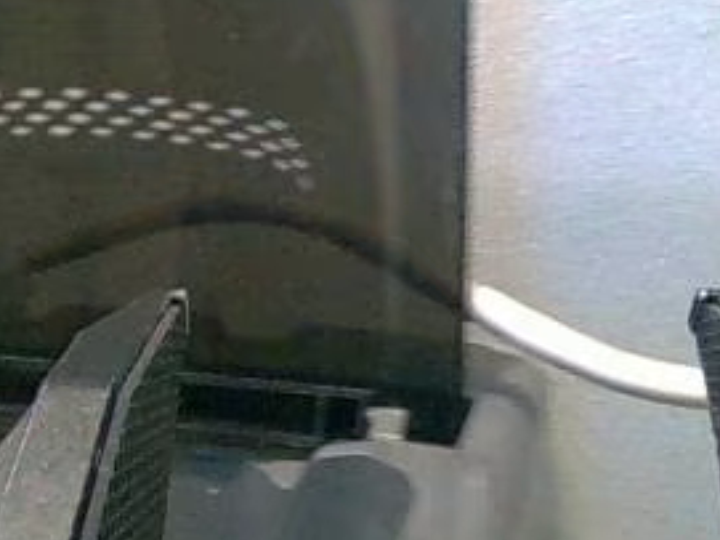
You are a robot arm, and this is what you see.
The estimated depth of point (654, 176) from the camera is 55.8 cm.
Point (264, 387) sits 49.8 cm from the camera.
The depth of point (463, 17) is 46.5 cm.
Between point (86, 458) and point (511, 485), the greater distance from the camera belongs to point (511, 485).
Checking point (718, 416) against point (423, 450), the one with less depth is point (718, 416).
